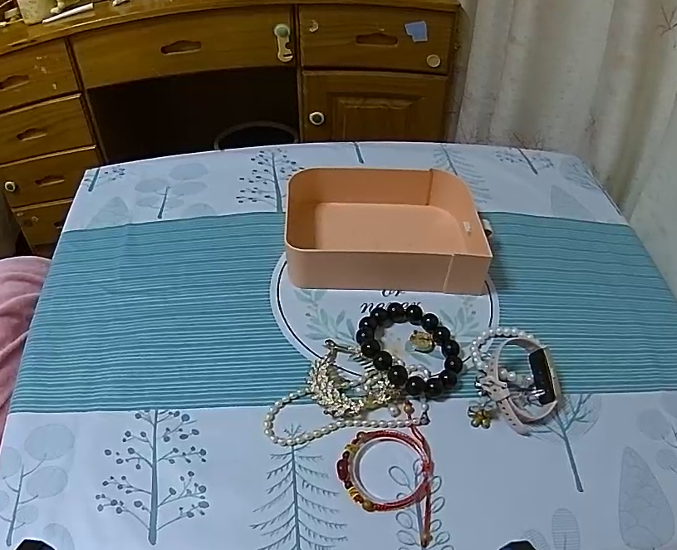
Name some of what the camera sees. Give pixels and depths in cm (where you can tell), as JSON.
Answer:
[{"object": "red cord bracelet", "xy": [386, 472]}, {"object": "pearl necklace", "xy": [340, 395]}, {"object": "wooden desk", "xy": [208, 46], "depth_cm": 102.7}, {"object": "black bead bracelet", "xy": [409, 347]}, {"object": "tree-print cloth", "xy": [191, 503], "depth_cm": 31.2}, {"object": "empty peach box", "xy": [386, 235], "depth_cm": 51.1}]

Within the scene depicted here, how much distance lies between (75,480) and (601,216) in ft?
2.043

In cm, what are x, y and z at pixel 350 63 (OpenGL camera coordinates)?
(3.8, 48.0, -108.5)

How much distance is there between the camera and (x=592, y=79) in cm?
66.1

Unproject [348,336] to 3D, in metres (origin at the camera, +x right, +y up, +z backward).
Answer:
(0.008, -0.051, -0.420)

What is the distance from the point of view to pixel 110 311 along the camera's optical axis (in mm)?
433

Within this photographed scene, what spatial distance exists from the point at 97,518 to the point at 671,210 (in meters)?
0.634

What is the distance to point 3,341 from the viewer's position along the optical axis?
0.578 metres

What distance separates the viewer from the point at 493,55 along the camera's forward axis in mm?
890

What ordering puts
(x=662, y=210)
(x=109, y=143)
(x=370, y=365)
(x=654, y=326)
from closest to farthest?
(x=370, y=365), (x=654, y=326), (x=662, y=210), (x=109, y=143)

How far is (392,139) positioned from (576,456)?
100.1cm

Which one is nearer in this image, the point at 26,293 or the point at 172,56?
the point at 26,293

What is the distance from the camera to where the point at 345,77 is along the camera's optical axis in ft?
3.642

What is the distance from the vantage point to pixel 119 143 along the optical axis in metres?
1.270

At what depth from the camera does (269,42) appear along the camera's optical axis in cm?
103.7

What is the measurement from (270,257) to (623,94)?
1.706 ft

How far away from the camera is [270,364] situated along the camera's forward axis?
397 millimetres
